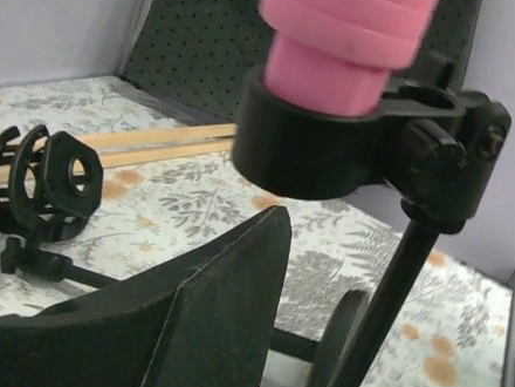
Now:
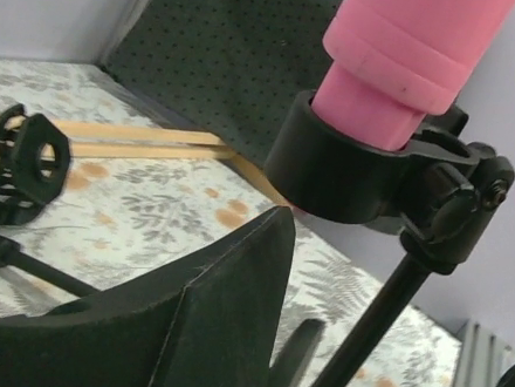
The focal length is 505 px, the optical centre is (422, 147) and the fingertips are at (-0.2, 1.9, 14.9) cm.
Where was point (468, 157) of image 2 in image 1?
[453, 108]
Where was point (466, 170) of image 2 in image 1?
[450, 123]
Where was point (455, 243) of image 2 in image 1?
[456, 200]
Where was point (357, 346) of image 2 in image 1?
[375, 317]
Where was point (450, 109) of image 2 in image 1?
[419, 59]
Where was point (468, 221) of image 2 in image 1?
[461, 176]
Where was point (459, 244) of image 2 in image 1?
[461, 200]
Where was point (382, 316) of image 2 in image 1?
[395, 288]
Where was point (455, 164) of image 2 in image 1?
[436, 119]
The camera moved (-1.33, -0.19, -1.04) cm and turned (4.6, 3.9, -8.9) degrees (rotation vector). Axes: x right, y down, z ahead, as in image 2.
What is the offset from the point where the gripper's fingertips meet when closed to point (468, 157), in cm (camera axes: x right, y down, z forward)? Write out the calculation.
Match in image 1: (453, 108)
Lens distortion: small
Without the rotation = (453, 108) rotated by (-4.6, -3.9, 8.9) degrees = (421, 151)
Disparity in x = 421 - 468 = -47 px
Pixels from centre = 421 - 422 = -1 px
Depth = (focal length * move right - pixels from centre * move ahead) / disparity = (505 * (-1.33) - (-1) * (-1.04)) / (-47) = (-671.65 - 1.04) / (-47) = -672.69 / (-47) = 14.3 cm
Right of the camera = (x - centre x) * depth / focal length = (468 - 422) * 14.3 / 505 = 1.3 cm
Down from the camera = (y - centre y) * depth / focal length = (157 - 147) * 14.3 / 505 = 0.3 cm
Offset = (right, down, depth) - fingertips = (1.3, 0.3, 14.3) - (-0.2, 1.9, 14.9) = (1.5, -1.6, -0.6) cm
Between the fingers? maybe
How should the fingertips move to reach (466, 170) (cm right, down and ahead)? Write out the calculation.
Match in image 1: (450, 123)
Lens distortion: small
Without the rotation = (450, 123) rotated by (-4.6, -3.9, 8.9) degrees = (416, 165)
Disparity in x = 416 - 466 = -50 px
Pixels from centre = 416 - 422 = -6 px
Depth = (focal length * move right - pixels from centre * move ahead) / disparity = (505 * (-1.33) - (-6) * (-1.04)) / (-50) = (-671.65 - 6.24) / (-50) = -677.89 / (-50) = 13.6 cm
Right of the camera = (x - centre x) * depth / focal length = (466 - 422) * 13.6 / 505 = 1.2 cm
Down from the camera = (y - centre y) * depth / focal length = (170 - 147) * 13.6 / 505 = 0.6 cm
Offset = (right, down, depth) - fingertips = (1.2, 0.6, 13.6) - (-0.2, 1.9, 14.9) = (1.4, -1.3, -1.3) cm
Between the fingers? no
